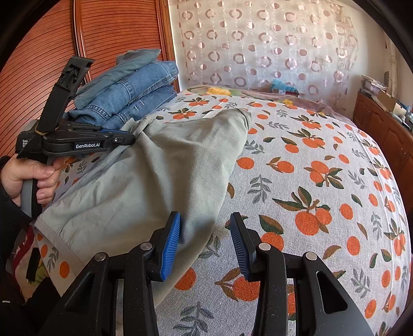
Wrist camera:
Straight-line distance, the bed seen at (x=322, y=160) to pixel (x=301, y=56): 76.0 inches.
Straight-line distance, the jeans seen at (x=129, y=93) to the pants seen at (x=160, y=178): 8.5 inches.
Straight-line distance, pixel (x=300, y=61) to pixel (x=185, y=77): 61.5 inches.
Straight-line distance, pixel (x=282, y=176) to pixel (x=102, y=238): 7.7 inches.
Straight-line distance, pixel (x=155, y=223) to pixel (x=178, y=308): 2.9 inches.
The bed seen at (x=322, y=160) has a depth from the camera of 6.9 inches.
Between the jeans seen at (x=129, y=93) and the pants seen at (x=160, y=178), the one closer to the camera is the pants.
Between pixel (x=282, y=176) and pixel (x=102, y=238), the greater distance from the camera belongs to pixel (x=282, y=176).
